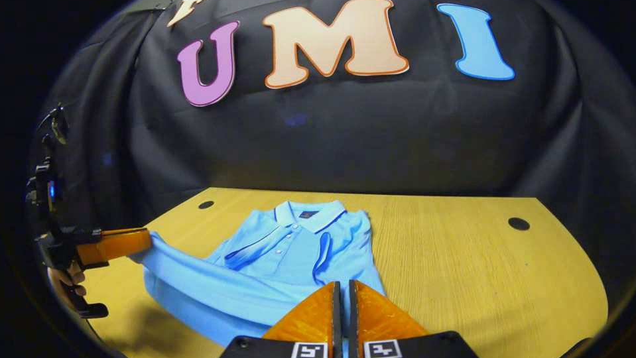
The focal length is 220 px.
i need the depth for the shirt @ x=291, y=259 Maybe 13.6 inches.
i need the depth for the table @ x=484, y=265 Maybe 9.5 inches.
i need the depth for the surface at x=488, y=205 Maybe 16.0 inches.
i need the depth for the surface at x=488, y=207 Maybe 15.8 inches.
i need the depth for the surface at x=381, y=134 Maybe 19.3 inches.
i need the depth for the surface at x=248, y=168 Maybe 25.0 inches.
